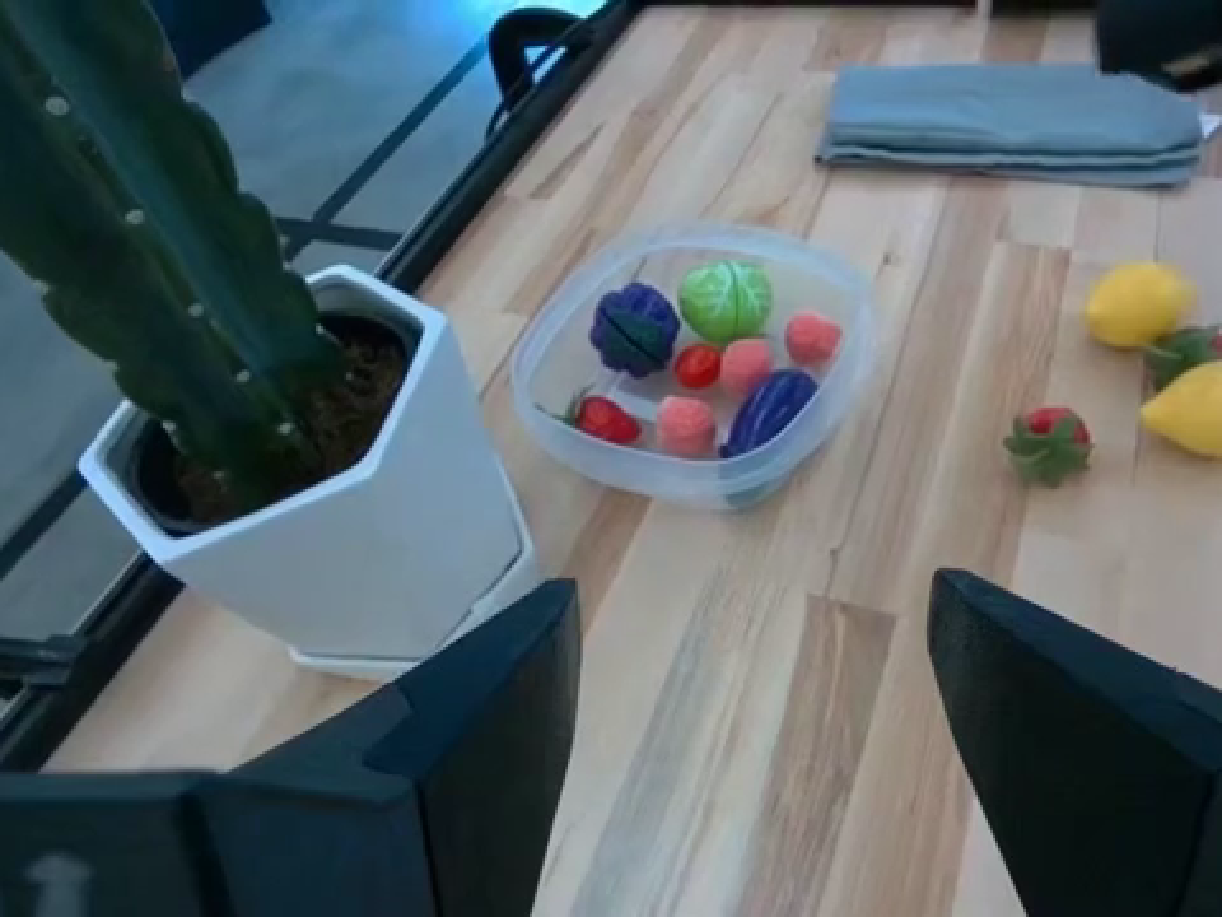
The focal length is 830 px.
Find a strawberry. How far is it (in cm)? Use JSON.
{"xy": [1050, 444], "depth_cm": 37.3}
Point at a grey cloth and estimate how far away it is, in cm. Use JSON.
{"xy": [1055, 123], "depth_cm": 53.8}
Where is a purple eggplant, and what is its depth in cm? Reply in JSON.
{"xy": [782, 393], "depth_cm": 40.4}
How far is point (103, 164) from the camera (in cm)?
21.0
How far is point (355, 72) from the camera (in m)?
2.77
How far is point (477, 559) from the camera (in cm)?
36.0
